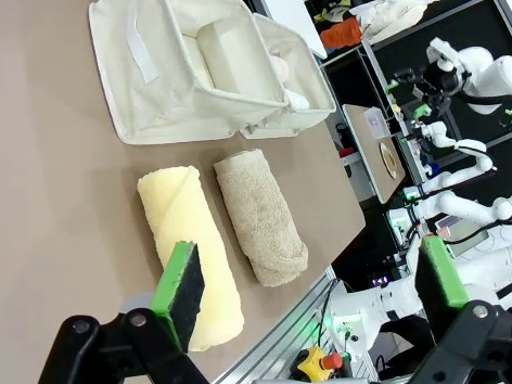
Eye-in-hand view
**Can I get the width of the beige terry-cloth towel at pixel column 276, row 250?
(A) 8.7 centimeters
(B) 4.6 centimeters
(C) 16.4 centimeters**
(A) 8.7 centimeters

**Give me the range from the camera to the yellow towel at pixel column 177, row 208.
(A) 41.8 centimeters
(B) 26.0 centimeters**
(A) 41.8 centimeters

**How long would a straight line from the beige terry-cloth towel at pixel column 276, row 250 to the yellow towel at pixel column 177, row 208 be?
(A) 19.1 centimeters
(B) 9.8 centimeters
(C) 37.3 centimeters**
(A) 19.1 centimeters

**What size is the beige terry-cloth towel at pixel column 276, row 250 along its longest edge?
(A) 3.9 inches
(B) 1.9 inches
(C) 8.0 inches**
(C) 8.0 inches

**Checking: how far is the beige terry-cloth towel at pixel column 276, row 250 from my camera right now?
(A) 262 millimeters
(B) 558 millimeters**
(B) 558 millimeters

